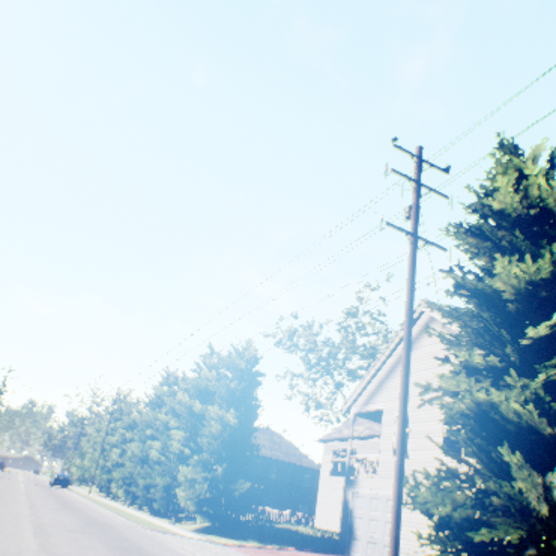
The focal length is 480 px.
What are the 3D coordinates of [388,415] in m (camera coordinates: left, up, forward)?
(-5.00, -6.52, 22.41)

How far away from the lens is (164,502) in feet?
90.9

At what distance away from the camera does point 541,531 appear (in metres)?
9.03

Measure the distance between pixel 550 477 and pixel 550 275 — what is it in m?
4.66

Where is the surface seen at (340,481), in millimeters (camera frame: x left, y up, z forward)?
(-4060, -13807, 31567)

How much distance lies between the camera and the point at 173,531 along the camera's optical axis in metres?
19.8

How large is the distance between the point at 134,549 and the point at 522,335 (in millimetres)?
11076

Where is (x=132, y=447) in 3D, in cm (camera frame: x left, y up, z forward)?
(1234, -1446, 3828)

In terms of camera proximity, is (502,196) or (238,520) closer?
(502,196)

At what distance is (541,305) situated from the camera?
38.3ft

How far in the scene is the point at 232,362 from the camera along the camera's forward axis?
88.4ft

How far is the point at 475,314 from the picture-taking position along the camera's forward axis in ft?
41.4

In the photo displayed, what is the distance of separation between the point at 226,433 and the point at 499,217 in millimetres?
17306

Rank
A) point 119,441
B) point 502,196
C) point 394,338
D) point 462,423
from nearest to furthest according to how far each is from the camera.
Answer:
point 462,423
point 502,196
point 394,338
point 119,441

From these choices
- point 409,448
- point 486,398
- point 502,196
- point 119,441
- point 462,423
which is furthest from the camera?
point 119,441

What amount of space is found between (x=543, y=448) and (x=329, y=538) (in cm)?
1715

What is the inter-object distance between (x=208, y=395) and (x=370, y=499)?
13.7 meters

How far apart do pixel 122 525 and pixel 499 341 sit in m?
15.8

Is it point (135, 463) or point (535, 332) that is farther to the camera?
point (135, 463)

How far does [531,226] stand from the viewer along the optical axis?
43.2ft

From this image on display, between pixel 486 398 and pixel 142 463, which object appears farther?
pixel 142 463

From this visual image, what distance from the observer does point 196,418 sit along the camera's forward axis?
30.6 meters

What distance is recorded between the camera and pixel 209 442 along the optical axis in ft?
83.5
